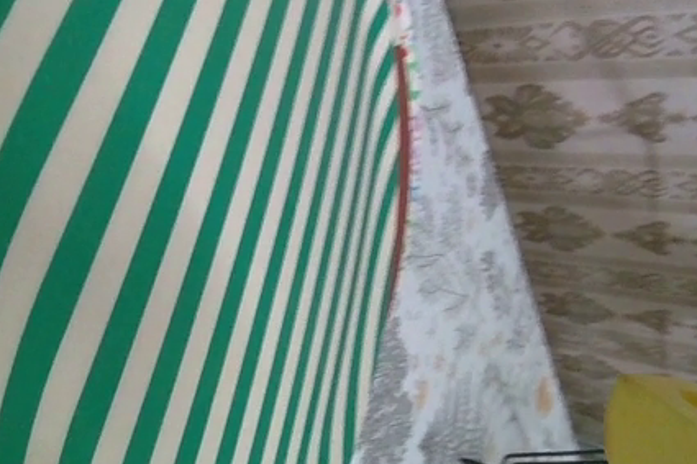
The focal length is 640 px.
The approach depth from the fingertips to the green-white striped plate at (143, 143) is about 8 cm.
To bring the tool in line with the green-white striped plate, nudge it left.
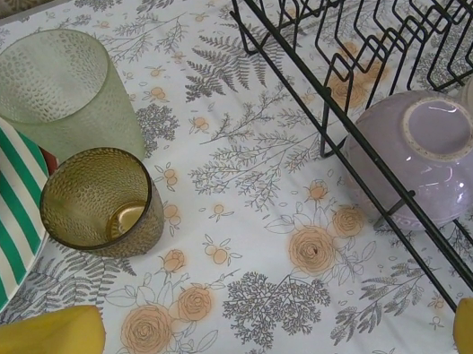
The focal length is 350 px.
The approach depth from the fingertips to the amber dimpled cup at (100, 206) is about 18 cm.
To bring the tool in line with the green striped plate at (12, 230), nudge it left.
